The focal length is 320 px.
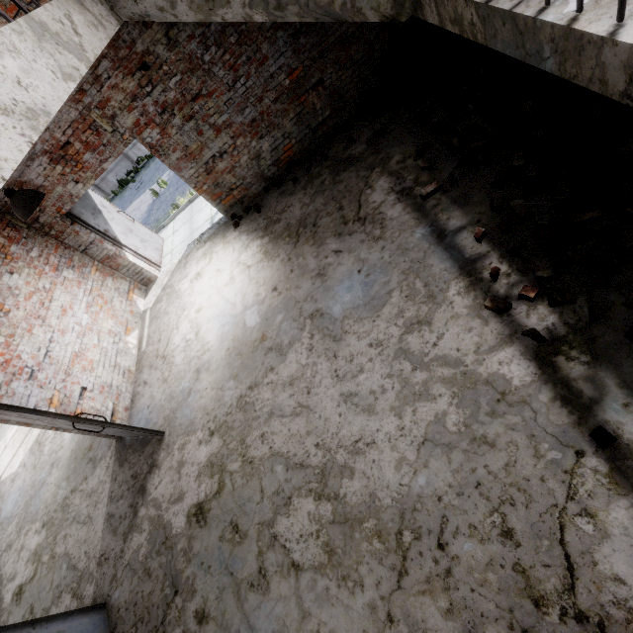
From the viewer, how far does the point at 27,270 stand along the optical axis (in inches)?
228

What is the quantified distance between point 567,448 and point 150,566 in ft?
16.3

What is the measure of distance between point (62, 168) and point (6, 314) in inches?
107

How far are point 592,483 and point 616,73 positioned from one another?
2.60 m

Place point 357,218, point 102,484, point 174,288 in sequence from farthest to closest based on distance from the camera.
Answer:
point 174,288 → point 102,484 → point 357,218

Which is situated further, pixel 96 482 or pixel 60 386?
pixel 96 482

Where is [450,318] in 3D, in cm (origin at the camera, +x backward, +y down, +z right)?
(-335, 3, 142)

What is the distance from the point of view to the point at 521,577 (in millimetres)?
2260

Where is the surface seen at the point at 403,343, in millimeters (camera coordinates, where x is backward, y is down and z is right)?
(-3531, 303, 966)

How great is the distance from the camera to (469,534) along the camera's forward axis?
8.26ft

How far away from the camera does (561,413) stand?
2.53m

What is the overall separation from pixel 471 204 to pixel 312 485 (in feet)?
12.2

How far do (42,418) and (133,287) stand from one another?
13.7ft

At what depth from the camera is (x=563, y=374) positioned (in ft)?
8.61

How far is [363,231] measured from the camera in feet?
15.2

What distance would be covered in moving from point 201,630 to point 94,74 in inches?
296

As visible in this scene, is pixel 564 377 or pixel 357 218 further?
pixel 357 218

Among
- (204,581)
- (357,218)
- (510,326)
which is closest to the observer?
(510,326)

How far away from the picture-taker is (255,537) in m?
3.51

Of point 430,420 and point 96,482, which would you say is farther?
point 96,482

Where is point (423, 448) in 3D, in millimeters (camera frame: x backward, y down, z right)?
(-2963, 1236, 1005)

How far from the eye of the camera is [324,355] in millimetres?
4055

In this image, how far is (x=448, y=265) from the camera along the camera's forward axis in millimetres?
3635
